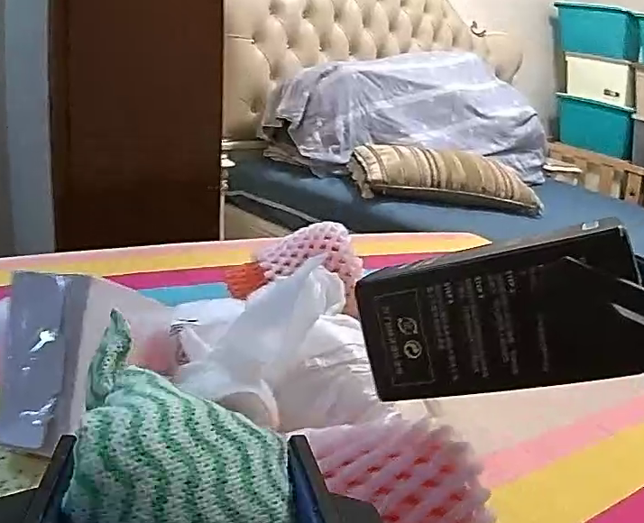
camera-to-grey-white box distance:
166 mm
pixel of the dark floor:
no dark floor visible
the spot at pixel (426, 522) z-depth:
145 mm
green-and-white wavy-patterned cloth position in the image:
(182, 497)
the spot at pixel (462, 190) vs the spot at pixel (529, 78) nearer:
the spot at pixel (462, 190)
